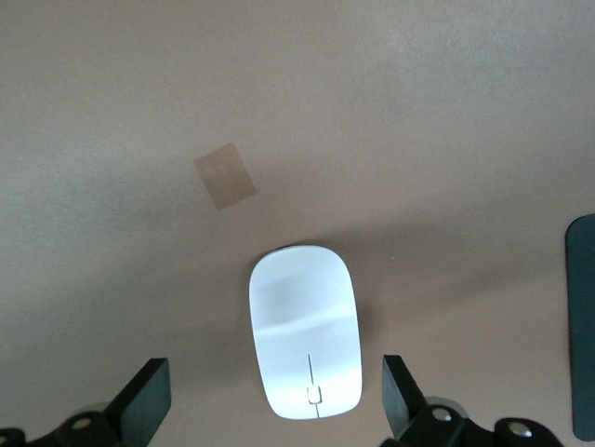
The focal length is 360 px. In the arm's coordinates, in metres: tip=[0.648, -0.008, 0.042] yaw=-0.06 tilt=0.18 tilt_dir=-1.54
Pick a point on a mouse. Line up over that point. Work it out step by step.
Mouse: pixel (300, 293)
Going straight down, the gripper lands at: (280, 318)
Error right in the picture ≈ 0.011 m
Error up in the picture ≈ 0.014 m
Picture right, in the arm's axes = (cos(yaw), sin(yaw)) = (cos(-0.06), sin(-0.06)) = (0.998, -0.060)
Picture up, in the arm's axes = (-sin(yaw), cos(yaw)) = (0.060, 0.998)
Move = error right × picture right + error up × picture up = 0.011 × (0.998, -0.060) + 0.014 × (0.060, 0.998) = (0.012, 0.013) m
Goal = tip + move = (0.648, -0.008) + (0.012, 0.013) = (0.660, 0.005) m
Length of the move = √(0.012² + 0.013²) = 0.018 m
Lined up already (within 0.02 m)? 0.018 < 0.02, so yes
